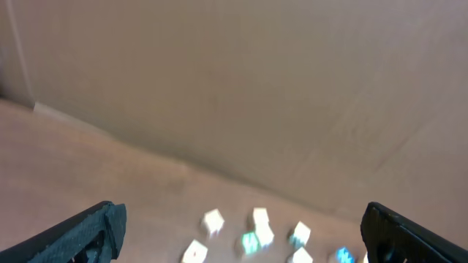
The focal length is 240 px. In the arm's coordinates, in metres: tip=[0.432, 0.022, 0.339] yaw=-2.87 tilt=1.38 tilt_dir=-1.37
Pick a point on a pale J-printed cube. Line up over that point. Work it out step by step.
Pale J-printed cube: at (195, 249)
Where the gripper would land: below the image
Error right in the image ≈ 0.044 m
Error up in the image ≈ 0.136 m
Image right, in the arm's axes = (cos(yaw), sin(yaw)) = (cos(-2.87), sin(-2.87)) = (-0.963, -0.268)
Image up, in the arm's axes = (-sin(yaw), cos(yaw)) = (0.268, -0.963)
Move = error right × image right + error up × image up = 0.044 × (-0.963, -0.268) + 0.136 × (0.268, -0.963) = (-0.006, -0.143) m
Target = tip + move = (0.432, 0.022) + (-0.006, -0.143) = (0.426, -0.121) m
Length of the move = √((-0.006)² + (-0.143)²) = 0.143 m
Lined up before the move (within 0.02 m)? 0.143 ≥ 0.02, so no
